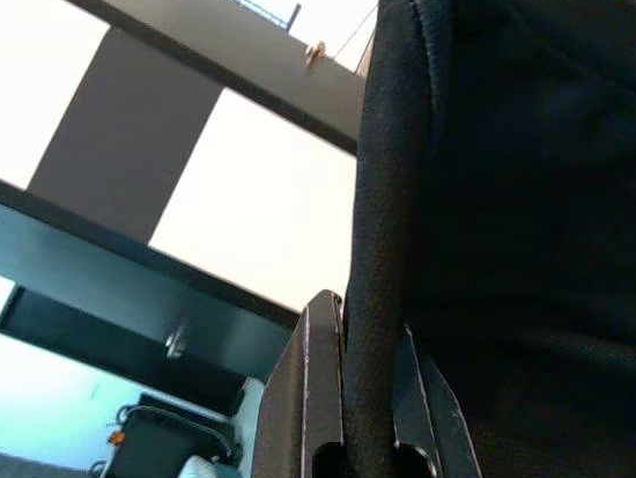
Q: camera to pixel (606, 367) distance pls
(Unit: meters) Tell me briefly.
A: Pixel (606, 367) appears at a camera distance of 0.112 metres.
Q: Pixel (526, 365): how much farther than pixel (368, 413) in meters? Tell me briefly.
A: Along the optical axis, pixel (526, 365) is offset behind pixel (368, 413) by 0.047 metres.
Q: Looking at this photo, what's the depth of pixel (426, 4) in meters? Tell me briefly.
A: The range from the camera to pixel (426, 4) is 0.074 metres.
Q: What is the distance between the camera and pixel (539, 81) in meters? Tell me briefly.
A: From the viewpoint of this photo, pixel (539, 81) is 0.090 metres away.
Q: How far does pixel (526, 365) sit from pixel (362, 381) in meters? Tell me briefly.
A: Pixel (526, 365) lies at a distance from pixel (362, 381) of about 0.064 metres.
